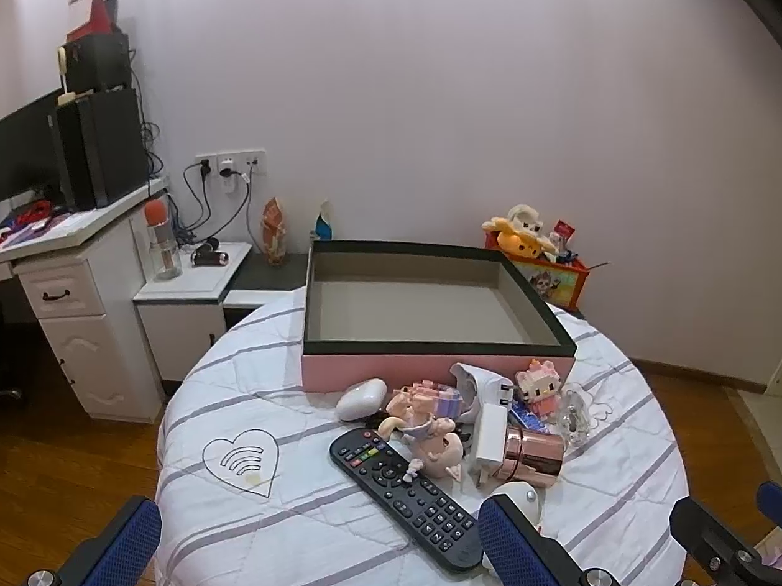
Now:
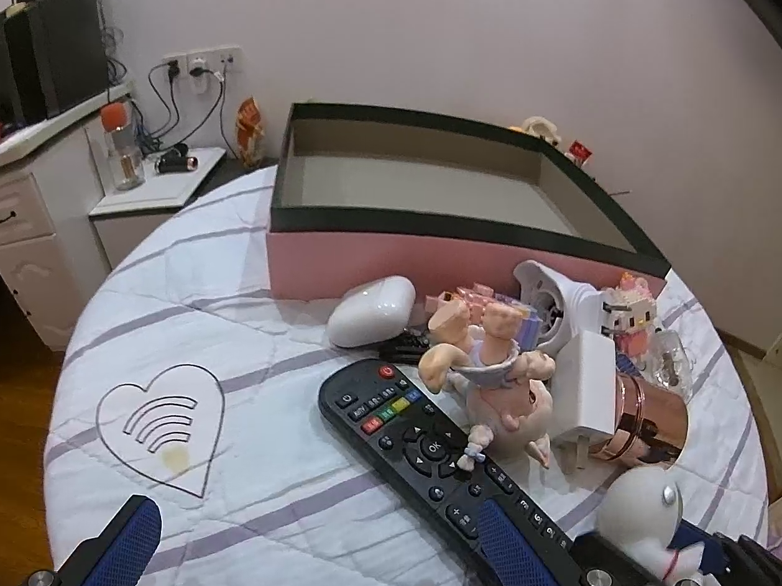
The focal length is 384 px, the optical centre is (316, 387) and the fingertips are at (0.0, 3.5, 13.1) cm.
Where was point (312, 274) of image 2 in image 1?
[328, 378]
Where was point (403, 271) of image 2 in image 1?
[381, 375]
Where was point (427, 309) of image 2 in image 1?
[391, 397]
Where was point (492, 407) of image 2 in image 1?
[422, 449]
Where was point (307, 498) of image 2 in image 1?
[324, 496]
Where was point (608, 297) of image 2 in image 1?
[512, 380]
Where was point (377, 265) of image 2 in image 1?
[365, 372]
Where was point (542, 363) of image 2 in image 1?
[446, 424]
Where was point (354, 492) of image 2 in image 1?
[348, 494]
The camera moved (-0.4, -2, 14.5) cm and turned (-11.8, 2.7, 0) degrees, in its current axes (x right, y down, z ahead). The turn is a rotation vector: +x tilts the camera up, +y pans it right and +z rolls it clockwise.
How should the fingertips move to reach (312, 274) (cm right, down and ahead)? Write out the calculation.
In image 1: (328, 378)
Lens distortion: too large to triangulate
Depth by eye ≈ 20.0 cm
Right of the camera = (x − centre x) × depth / focal length = (312 − 316) × 20.0 / 384 = -0.2 cm
Down from the camera = (y − centre y) × depth / focal length = (274 − 387) × 20.0 / 384 = -5.9 cm
Offset = (right, down, depth) − fingertips = (-0.2, -5.9, 20.0) − (0.0, 3.5, 13.1) = (-0.2, -9.4, 6.9) cm
If I closed now, would that point be between the fingertips? no
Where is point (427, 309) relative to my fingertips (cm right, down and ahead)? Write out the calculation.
In image 1: (391, 397)
Lens distortion: small
Corrected for the turn = (391, 397) rotated by (11.8, -2.7, 0) degrees = (373, 317)
Shift in x = 373 − 427 = -54 px
Pixels from centre = 373 − 316 = 57 px
Depth = (focal length × move right − pixels from centre × move ahead) / shift = (384 × (-0.4) − 57 × 14.5) / (-54) = (-153.6 − 826.5) / (-54) = -980.1 / (-54) = 18.2 cm
Right of the camera ≈ 5.5 cm
Down from the camera ≈ -3.9 cm
Offset = (right, down, depth) − fingertips = (5.5, -3.9, 18.2) − (0.0, 3.5, 13.1) = (5.5, -7.4, 5.1) cm
If I closed now, would that point be between the fingertips? no
